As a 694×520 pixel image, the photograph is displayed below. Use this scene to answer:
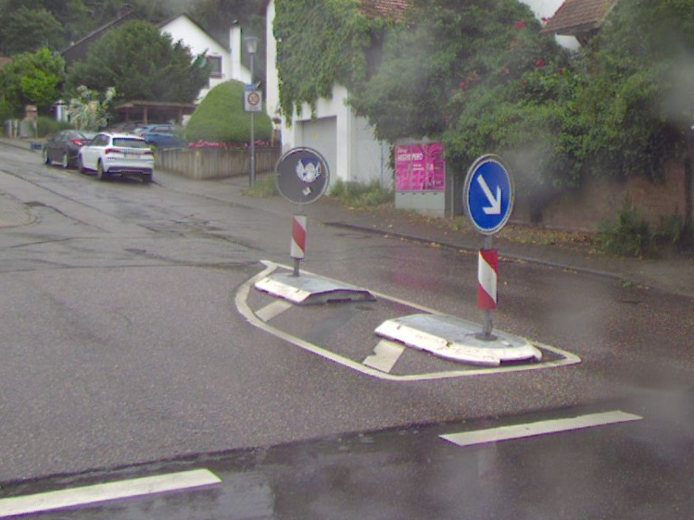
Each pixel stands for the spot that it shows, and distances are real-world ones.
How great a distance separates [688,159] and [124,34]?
40922 millimetres

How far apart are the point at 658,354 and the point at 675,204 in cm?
243

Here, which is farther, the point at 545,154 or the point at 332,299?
the point at 545,154

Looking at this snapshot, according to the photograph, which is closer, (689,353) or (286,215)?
(286,215)

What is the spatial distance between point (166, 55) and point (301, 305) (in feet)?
141

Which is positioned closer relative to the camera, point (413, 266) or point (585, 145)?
point (413, 266)

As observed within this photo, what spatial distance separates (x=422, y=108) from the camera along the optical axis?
20037 mm

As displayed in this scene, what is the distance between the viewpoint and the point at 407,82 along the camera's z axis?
20.5 meters

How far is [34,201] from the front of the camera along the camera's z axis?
22239mm

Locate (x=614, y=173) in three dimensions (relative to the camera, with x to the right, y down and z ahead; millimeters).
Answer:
(4750, -1480, 15992)

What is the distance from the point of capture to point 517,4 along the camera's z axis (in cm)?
1965

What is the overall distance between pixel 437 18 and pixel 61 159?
20.0 m

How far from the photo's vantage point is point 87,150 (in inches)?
1233

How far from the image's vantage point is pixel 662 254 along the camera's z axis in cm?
1424

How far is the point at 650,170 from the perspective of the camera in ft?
50.4

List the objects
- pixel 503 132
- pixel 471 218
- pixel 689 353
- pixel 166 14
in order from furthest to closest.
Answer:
pixel 166 14, pixel 503 132, pixel 689 353, pixel 471 218

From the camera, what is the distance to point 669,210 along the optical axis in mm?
14792

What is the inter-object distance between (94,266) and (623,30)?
8.12 metres

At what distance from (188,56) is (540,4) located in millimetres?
40181

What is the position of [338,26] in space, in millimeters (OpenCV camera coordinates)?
(-220, -5953, 23797)

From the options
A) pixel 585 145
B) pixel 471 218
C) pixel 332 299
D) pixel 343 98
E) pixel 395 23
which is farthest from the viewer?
pixel 395 23

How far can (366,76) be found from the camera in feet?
71.6

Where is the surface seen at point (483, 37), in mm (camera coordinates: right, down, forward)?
(2913, -4566, 19102)
